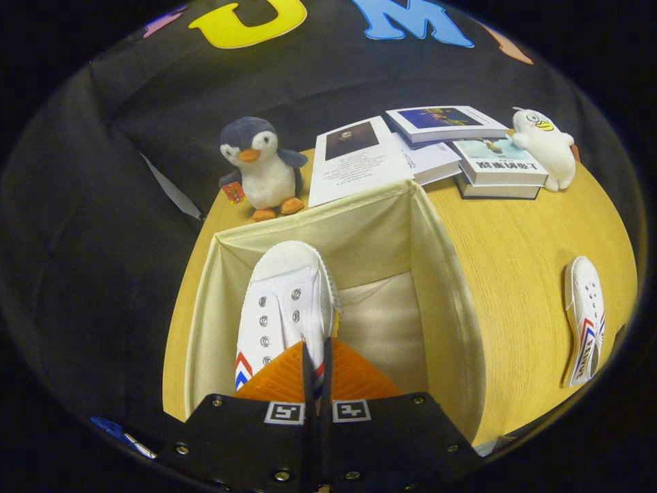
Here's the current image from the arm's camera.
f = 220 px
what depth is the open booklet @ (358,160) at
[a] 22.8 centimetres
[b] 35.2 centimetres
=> b
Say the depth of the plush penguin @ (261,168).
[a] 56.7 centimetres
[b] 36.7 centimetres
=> b
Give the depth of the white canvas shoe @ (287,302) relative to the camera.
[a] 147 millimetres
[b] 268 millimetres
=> a
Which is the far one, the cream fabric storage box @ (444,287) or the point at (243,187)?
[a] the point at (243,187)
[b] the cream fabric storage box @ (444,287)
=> a
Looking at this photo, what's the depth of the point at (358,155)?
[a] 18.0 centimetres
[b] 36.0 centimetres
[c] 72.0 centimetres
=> b
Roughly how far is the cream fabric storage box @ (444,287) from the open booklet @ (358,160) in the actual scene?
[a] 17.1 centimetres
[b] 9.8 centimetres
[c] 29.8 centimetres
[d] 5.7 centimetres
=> c
